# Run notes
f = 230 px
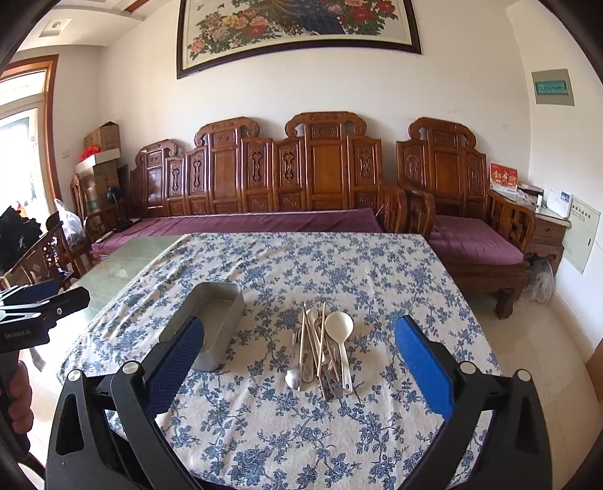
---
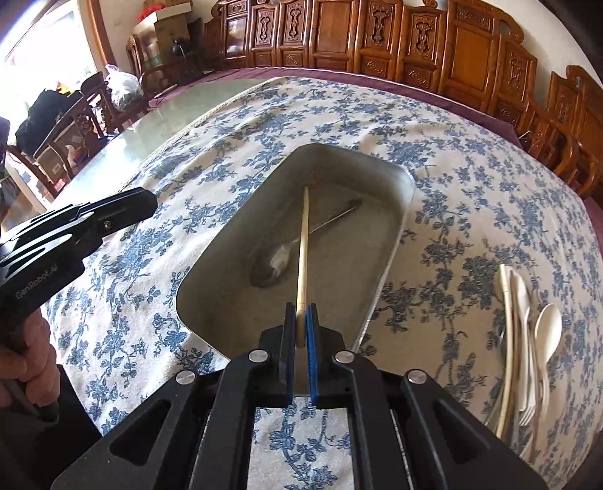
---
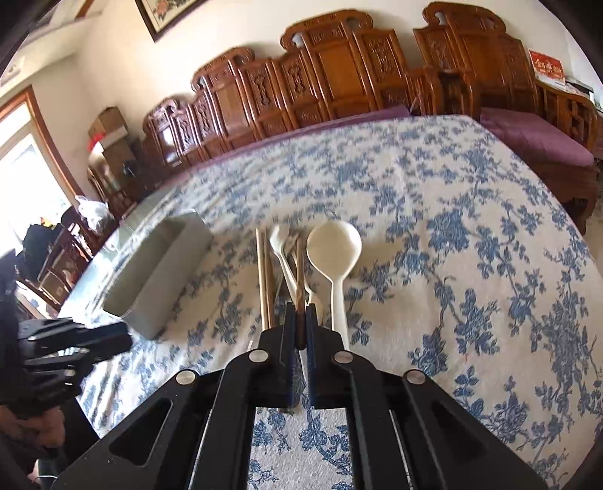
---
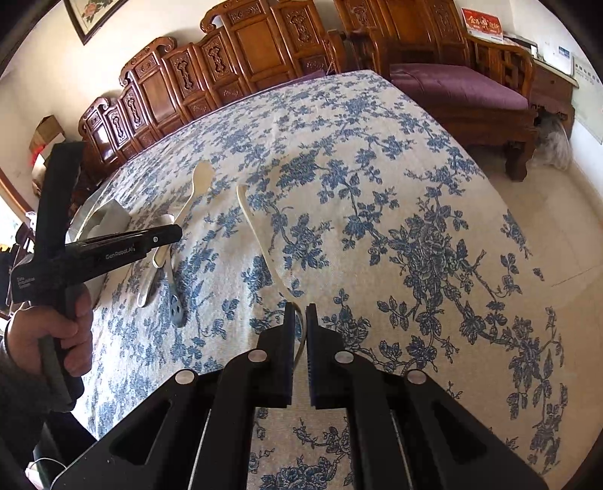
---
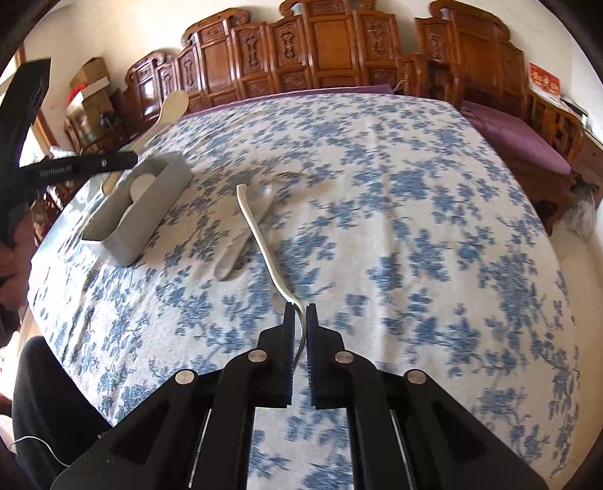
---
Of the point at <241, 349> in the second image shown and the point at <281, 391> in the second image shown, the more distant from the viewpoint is the point at <241, 349> in the second image shown.
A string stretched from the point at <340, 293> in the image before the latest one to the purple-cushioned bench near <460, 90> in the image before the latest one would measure 82 cm.
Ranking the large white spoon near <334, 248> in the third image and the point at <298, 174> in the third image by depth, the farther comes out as the point at <298, 174> in the third image.
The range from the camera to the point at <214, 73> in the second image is 121 cm.
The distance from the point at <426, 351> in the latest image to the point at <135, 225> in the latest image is 34 cm.
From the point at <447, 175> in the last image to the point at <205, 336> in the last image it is 34 cm.
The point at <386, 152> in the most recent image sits 31 cm from the camera.
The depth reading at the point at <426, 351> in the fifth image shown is 14 cm.
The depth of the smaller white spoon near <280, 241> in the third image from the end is 26 cm.
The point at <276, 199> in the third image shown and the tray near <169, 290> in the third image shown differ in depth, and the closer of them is the tray near <169, 290> in the third image shown.
